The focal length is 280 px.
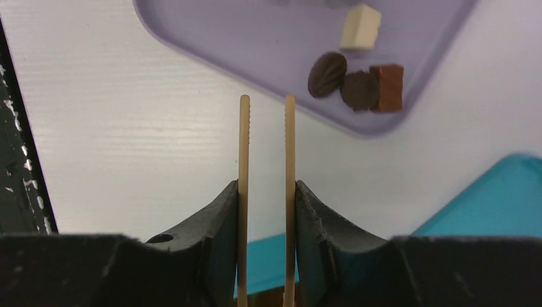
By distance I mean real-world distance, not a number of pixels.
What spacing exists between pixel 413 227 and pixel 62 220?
317 mm

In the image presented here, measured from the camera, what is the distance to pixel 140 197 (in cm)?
23.8

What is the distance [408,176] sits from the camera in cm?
24.3

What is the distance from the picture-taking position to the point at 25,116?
0.21 metres

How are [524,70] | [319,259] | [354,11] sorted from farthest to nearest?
[524,70] > [354,11] > [319,259]

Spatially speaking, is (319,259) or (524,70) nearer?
(319,259)

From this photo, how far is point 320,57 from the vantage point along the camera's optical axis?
0.21 m

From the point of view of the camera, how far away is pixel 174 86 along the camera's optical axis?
0.696 feet

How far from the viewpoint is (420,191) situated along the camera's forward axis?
24.7 centimetres

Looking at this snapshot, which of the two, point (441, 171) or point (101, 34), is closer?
point (101, 34)

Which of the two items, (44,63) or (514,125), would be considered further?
(514,125)

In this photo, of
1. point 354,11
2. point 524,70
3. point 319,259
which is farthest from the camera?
point 524,70

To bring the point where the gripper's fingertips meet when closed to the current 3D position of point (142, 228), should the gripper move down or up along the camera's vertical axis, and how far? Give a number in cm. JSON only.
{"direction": "down", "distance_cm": 4.9}

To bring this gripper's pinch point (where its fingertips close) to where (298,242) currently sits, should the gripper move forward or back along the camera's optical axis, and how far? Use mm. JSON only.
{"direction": "back", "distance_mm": 30}

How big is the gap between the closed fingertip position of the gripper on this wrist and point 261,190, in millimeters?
92

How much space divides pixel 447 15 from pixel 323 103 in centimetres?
11.1

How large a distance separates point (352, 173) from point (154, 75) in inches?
7.04

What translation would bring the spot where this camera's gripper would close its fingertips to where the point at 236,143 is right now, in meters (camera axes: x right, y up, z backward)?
(-0.025, 0.026, -0.078)

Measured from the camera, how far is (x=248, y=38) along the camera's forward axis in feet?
0.67

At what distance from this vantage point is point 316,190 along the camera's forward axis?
243 mm

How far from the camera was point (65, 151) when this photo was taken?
224 mm

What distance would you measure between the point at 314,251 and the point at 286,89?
0.512 ft

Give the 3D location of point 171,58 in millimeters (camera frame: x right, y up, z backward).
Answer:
(-74, 72, -206)

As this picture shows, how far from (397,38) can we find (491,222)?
0.19 metres

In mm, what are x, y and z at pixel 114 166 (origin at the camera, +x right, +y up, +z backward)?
(-130, -10, -229)

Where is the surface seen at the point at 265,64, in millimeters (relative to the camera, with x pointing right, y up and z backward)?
(-3, 68, -209)

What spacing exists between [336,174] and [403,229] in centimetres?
8.9
